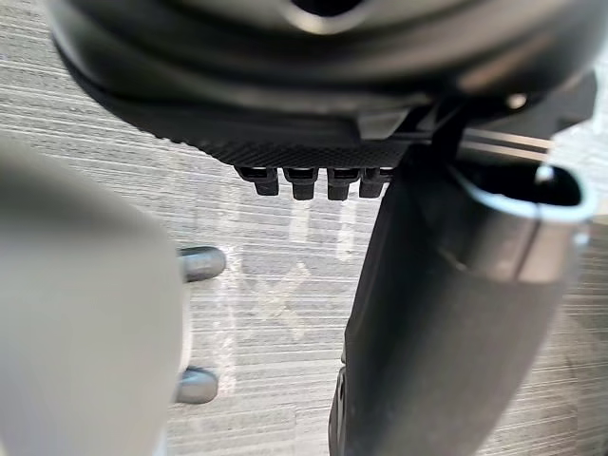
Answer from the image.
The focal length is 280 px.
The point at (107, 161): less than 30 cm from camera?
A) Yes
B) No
B
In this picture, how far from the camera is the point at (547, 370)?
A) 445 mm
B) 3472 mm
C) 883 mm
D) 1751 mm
C
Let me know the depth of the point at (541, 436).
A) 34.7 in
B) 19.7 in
A
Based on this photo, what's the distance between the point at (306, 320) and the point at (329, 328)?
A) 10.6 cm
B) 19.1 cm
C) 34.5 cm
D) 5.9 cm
D
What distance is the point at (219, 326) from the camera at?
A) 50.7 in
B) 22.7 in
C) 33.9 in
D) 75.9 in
B
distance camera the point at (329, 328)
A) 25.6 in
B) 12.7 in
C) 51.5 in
A
